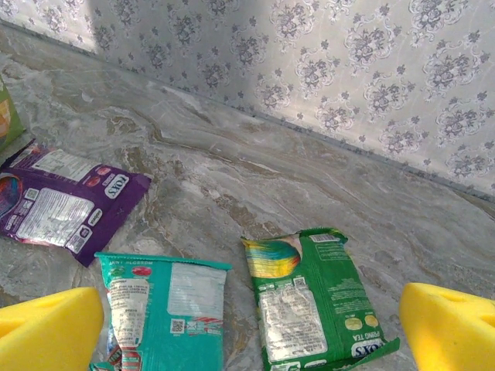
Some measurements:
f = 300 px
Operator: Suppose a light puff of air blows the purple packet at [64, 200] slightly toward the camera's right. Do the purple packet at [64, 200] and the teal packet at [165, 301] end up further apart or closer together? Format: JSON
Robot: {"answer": "closer together"}
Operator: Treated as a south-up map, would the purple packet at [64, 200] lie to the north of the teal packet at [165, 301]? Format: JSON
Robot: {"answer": "no"}
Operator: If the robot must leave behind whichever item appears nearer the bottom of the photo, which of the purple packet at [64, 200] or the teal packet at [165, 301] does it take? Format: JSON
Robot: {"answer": "the purple packet"}
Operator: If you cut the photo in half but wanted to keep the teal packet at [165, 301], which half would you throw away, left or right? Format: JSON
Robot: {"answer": "right"}
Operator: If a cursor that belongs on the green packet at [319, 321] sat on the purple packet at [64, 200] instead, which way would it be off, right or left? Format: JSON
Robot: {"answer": "left"}
